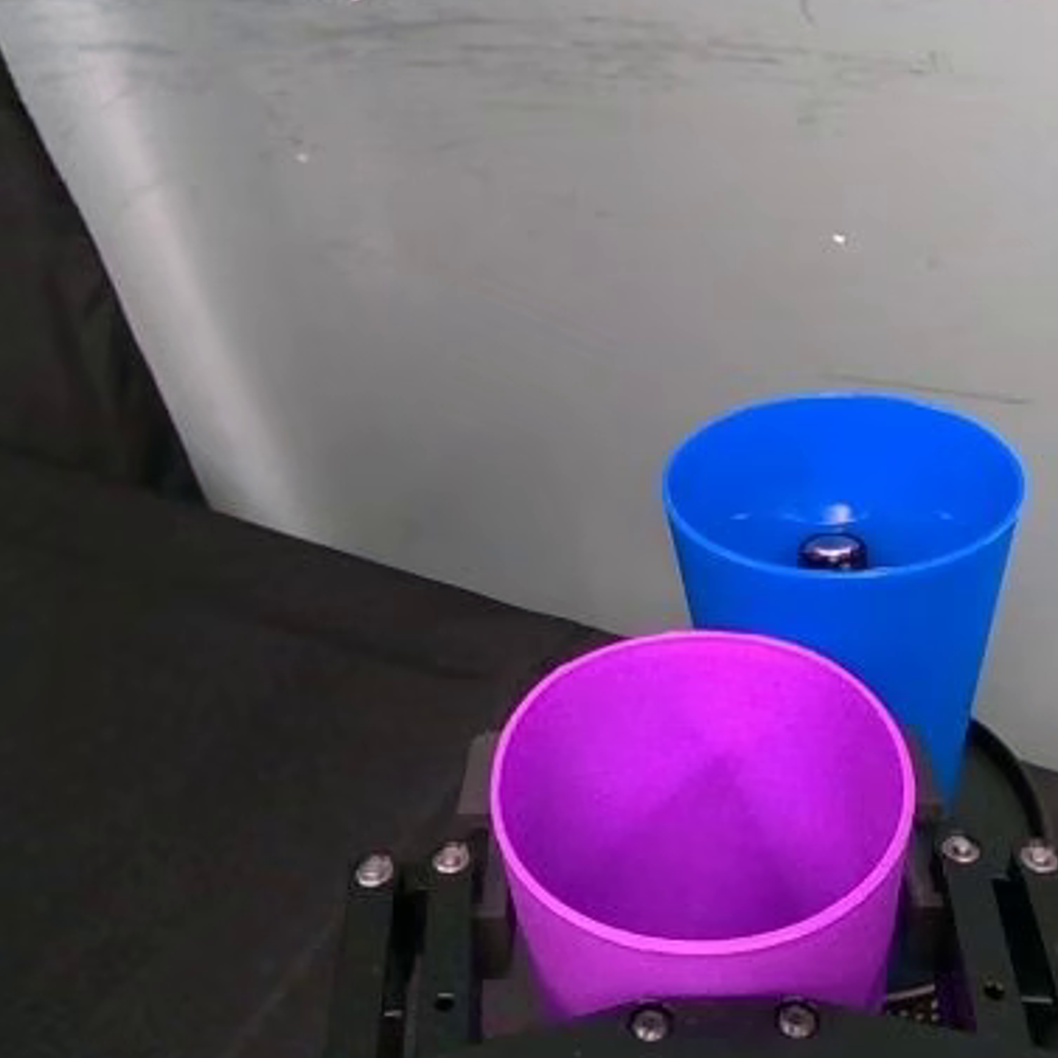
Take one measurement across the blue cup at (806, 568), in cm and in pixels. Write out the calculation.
Real size: about 5.7 cm
Endpoints: (675, 538), (992, 612)
Apparent size = sqrt((992 - 675)^2 + (612 - 538)^2) = 326 px
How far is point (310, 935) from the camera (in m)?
0.331
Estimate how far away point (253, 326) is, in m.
0.924
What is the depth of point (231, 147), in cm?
82.3
